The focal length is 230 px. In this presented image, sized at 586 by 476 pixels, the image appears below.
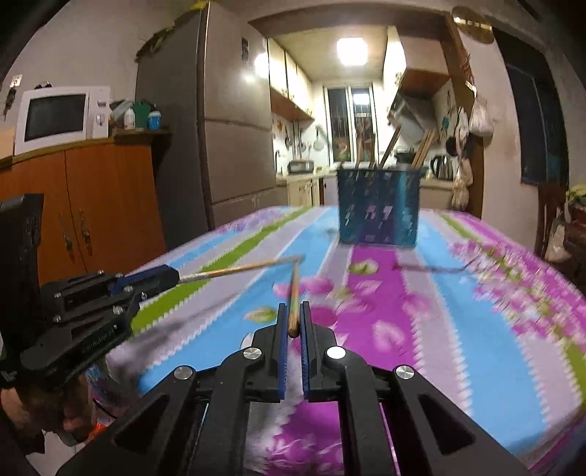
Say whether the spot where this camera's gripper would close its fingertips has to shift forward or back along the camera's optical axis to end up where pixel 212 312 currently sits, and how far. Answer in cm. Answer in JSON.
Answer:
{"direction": "forward", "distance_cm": 9.8}

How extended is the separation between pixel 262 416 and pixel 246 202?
39.08 inches

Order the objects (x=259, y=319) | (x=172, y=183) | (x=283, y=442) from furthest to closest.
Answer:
1. (x=172, y=183)
2. (x=259, y=319)
3. (x=283, y=442)

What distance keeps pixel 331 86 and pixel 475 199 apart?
2.931 m

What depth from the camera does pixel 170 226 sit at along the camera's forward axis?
3.195ft

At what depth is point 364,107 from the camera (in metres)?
2.874

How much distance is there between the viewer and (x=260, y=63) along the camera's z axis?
94.4cm

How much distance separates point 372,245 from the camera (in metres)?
0.378

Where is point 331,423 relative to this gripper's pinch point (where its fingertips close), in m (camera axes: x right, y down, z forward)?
(0.022, 0.066, -0.026)

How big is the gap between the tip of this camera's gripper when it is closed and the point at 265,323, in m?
0.089

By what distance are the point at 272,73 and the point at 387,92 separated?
5.485ft

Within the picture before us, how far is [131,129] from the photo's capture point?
1.983 feet

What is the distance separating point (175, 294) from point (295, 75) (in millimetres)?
2823

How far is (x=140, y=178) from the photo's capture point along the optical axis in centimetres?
73.4

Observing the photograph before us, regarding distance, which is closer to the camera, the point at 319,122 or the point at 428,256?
the point at 428,256

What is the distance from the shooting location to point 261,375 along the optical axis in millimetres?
66

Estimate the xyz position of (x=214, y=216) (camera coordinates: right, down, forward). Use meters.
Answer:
(-0.304, -0.131, 0.850)

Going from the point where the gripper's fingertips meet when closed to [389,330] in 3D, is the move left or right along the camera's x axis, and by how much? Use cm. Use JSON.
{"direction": "right", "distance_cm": 8.5}

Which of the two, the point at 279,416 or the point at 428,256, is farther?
the point at 428,256

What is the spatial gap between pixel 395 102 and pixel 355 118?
1221 mm

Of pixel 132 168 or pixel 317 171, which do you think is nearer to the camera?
pixel 132 168

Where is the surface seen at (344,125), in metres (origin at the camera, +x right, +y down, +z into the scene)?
(0.823, -1.954, 3.087)

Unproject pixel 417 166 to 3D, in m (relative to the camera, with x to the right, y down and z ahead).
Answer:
(0.214, -0.141, 0.323)

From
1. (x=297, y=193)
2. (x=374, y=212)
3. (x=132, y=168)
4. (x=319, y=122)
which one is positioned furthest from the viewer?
(x=319, y=122)

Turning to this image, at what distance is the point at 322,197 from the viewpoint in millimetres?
2970

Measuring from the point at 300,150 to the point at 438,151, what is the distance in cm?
215.4

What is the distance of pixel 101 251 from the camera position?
592 millimetres
